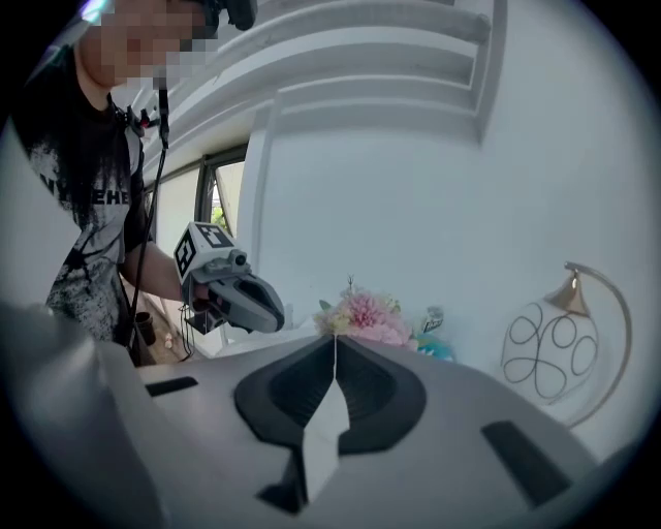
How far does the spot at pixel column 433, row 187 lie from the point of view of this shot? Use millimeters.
The depth is 476 mm.
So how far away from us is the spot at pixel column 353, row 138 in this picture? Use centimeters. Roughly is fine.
Roughly 52 cm.
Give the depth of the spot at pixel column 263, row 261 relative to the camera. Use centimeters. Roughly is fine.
Roughly 72 cm.
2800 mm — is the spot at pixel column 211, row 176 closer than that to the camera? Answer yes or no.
Yes
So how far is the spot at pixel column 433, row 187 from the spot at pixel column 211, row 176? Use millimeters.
They're about 1736 mm apart.
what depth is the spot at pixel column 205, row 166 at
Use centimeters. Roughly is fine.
It's roughly 107 cm from the lens.
